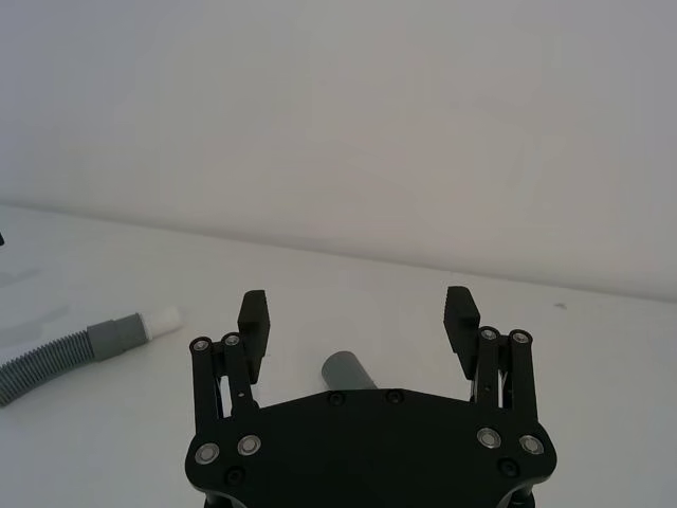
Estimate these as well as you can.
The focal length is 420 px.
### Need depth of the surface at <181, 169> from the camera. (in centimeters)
43.4 cm

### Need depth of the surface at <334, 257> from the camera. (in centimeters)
41.4 cm

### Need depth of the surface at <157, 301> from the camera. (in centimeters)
35.4 cm

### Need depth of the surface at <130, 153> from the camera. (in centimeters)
43.9 cm

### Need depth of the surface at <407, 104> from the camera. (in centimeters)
33.9 cm

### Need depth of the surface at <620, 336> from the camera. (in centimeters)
33.3 cm

